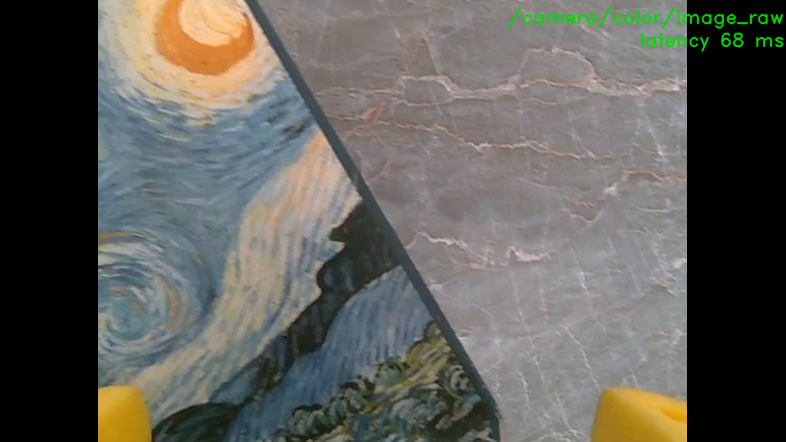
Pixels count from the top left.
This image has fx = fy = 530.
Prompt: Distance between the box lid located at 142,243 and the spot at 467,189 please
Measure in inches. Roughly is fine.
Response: 5 inches

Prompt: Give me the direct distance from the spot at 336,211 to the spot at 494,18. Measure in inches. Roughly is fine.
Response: 5 inches

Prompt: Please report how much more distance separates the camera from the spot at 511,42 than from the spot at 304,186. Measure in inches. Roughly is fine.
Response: 4 inches

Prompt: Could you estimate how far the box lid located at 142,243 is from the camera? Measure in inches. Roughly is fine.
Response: 4 inches

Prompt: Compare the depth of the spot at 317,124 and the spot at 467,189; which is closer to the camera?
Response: the spot at 317,124

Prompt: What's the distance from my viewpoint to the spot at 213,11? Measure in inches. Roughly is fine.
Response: 4 inches

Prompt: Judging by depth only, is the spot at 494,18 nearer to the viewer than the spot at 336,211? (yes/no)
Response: no

